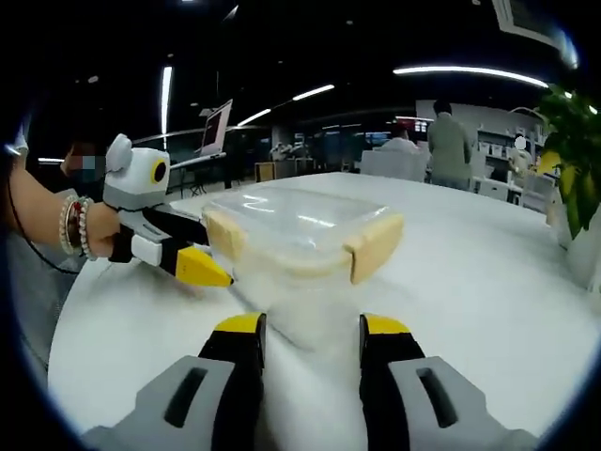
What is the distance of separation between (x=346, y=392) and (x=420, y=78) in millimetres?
5463

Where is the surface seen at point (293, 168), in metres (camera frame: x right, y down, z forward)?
(-0.429, -1.728, 5.523)

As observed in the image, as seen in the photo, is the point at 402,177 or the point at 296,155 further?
the point at 296,155

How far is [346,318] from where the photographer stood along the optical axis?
5.49 inches

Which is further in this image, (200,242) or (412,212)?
(412,212)

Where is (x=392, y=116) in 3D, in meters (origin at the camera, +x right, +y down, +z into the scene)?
(2.394, -3.228, 4.660)

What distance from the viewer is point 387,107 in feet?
15.125

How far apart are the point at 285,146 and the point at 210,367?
6175mm

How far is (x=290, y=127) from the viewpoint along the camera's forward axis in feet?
17.961

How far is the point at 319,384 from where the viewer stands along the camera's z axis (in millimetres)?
88

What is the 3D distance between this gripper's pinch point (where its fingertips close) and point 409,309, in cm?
7.4

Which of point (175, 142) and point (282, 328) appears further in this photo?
point (175, 142)

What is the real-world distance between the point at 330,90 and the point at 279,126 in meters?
1.905

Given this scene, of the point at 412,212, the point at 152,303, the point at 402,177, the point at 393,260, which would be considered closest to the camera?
the point at 152,303

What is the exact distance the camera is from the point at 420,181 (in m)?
1.142

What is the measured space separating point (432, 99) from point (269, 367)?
252.77 inches

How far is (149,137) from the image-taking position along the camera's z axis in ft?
13.596

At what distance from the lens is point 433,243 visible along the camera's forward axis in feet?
0.803

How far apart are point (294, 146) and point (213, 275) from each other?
237.47 inches

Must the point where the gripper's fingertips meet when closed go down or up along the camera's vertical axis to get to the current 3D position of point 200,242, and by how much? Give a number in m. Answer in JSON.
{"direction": "up", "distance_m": 0.038}

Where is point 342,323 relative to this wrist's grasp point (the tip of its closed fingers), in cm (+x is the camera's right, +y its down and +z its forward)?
(1.4, 1.6, 0.8)

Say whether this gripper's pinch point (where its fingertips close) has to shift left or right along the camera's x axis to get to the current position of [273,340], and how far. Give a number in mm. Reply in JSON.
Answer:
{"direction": "left", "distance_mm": 36}

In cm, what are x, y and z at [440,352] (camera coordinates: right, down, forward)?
(9.0, 8.5, 9.3)

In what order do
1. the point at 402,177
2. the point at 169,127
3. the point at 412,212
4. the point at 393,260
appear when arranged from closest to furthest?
the point at 393,260
the point at 412,212
the point at 402,177
the point at 169,127

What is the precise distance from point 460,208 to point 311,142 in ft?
18.564

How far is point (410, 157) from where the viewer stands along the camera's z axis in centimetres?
116.0

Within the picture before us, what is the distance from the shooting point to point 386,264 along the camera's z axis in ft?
0.679
